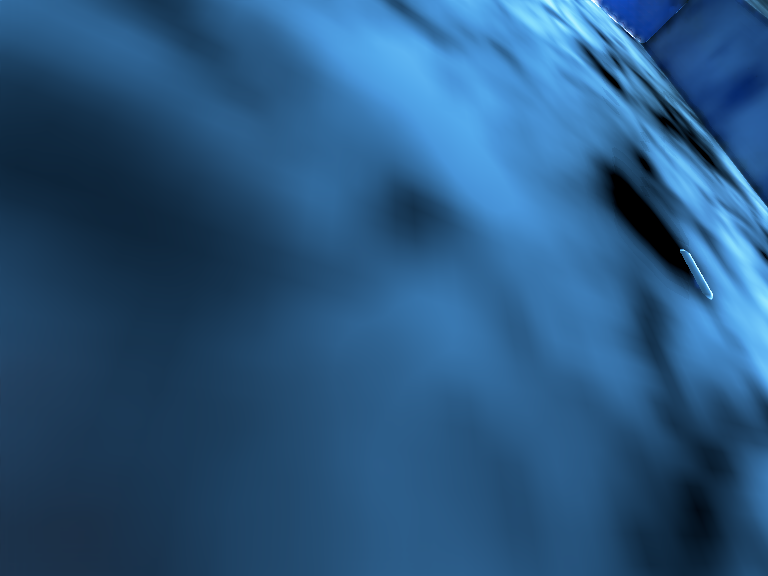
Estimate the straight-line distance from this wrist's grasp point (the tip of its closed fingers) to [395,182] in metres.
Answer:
0.092

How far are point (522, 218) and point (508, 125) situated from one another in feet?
0.070

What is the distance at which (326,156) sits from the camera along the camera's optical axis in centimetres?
3.5

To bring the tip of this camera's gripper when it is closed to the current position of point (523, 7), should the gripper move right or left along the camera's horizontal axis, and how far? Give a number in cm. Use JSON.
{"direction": "right", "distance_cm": 4.0}

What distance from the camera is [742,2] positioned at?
0.193 meters

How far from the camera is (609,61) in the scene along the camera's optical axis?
0.143m

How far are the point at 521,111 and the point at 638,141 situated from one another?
55 millimetres

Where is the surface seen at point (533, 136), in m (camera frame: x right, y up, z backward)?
(0.025, 0.025, -0.064)

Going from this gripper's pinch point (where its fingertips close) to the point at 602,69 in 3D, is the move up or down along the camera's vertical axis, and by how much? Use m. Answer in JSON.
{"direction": "up", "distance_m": 0.040}

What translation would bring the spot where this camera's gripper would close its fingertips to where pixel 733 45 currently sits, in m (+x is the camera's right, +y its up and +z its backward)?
(0.172, 0.088, -0.064)

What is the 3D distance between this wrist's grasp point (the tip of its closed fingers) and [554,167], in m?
0.072

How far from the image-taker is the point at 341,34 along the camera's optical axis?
0.157ft

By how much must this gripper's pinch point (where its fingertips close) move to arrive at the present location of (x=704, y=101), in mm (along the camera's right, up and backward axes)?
(162, 63, -69)

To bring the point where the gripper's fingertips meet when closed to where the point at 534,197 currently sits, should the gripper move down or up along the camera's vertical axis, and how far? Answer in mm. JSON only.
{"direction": "down", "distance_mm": 19}

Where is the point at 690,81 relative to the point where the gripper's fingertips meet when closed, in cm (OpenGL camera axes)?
(16.2, 7.8, -7.9)

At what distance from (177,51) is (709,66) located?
10.48 inches

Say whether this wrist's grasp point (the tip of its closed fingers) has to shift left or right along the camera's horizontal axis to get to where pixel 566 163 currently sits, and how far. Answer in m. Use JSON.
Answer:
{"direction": "right", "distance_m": 0.030}

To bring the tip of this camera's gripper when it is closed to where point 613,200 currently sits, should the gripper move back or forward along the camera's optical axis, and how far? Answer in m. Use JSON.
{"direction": "back", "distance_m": 0.060}

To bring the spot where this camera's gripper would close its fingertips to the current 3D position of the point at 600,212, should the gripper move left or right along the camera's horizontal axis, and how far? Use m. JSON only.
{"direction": "right", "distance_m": 0.034}

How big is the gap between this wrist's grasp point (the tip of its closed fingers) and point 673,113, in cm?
12.9
